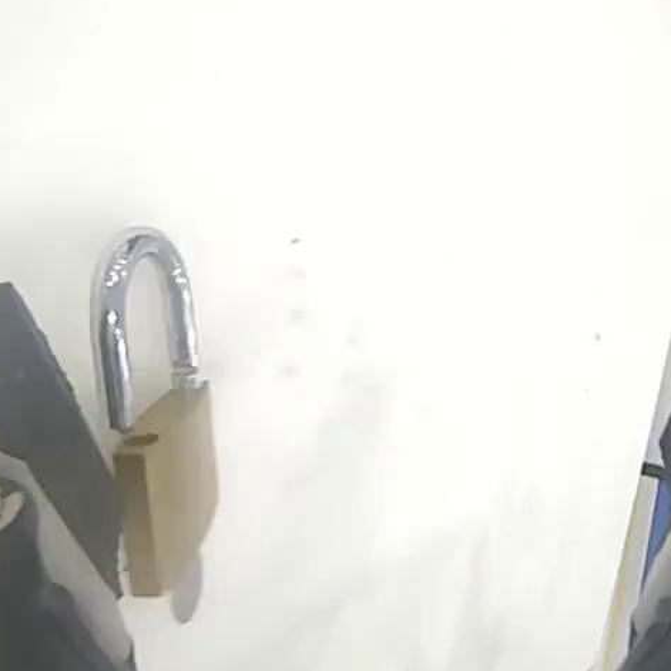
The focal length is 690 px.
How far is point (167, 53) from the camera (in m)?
0.157
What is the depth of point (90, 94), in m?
0.143
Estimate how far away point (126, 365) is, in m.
0.155
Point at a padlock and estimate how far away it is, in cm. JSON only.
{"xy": [164, 463], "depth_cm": 14.8}
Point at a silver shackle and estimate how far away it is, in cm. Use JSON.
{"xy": [118, 264], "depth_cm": 15.1}
